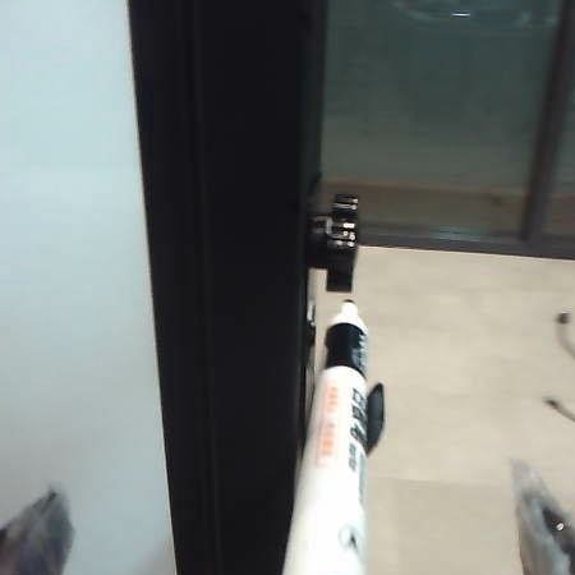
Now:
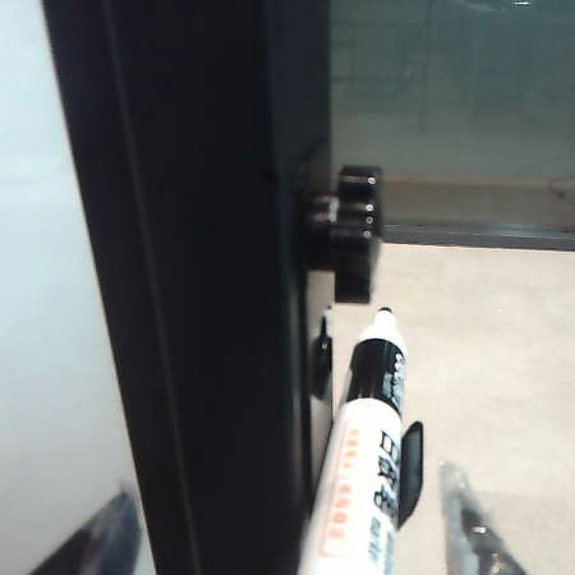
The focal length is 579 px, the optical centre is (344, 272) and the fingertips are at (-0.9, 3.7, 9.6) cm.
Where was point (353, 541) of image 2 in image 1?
[338, 457]
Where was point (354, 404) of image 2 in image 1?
[331, 370]
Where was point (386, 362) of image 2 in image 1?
[353, 340]
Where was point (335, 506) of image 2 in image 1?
[323, 436]
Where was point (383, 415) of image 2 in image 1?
[353, 378]
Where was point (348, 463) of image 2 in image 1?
[330, 408]
